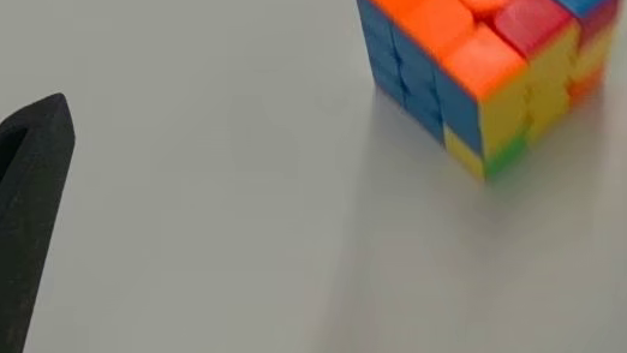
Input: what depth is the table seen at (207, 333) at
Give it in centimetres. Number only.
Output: 25.6
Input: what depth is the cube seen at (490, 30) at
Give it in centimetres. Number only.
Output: 21.3
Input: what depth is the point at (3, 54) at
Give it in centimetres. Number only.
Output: 32.8
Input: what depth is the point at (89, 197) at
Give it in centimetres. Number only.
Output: 28.9
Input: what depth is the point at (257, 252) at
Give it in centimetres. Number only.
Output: 26.4
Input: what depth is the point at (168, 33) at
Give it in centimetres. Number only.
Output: 31.2
